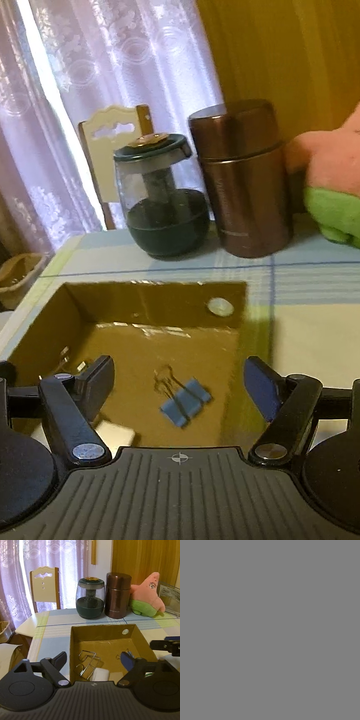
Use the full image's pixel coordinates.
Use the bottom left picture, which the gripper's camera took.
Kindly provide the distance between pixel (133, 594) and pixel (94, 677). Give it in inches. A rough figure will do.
16 inches
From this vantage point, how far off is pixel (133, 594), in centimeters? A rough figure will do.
44 centimeters
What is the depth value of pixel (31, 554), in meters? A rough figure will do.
0.84 meters
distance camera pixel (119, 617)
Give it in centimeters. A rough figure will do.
45 centimeters
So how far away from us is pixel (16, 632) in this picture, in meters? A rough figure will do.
0.86 meters
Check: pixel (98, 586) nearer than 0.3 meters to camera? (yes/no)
No
